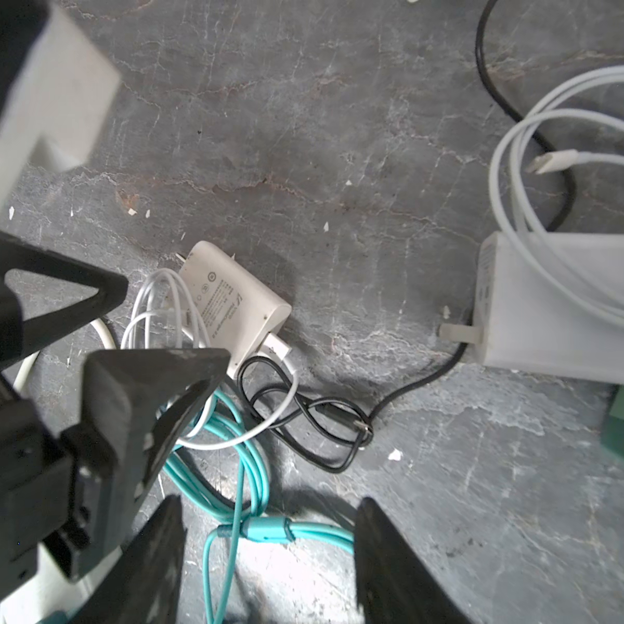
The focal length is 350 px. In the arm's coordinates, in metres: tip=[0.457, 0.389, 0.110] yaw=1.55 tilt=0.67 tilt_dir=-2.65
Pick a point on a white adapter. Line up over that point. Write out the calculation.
White adapter: at (244, 313)
Spot straight below the gripper: (332, 434)
Offset right in the image ≈ -0.038 m
Offset up in the image ≈ 0.058 m
Image right, in the arm's axes = (cos(yaw), sin(yaw)) = (cos(1.55), sin(1.55)) = (0.021, 1.000)
Image up, in the arm's axes = (-sin(yaw), cos(yaw)) = (-1.000, 0.021)
Move = offset right × image right + offset up × image up = -0.038 × (0.021, 1.000) + 0.058 × (-1.000, 0.021) = (-0.059, -0.037) m
New position = tip + move = (0.457, 0.389) + (-0.059, -0.037) = (0.398, 0.352) m
Length of the move = √((-0.059)² + (-0.037)²) = 0.070 m
Lined up to begin with (within 0.02 m)? 0.070 ≥ 0.02, so no
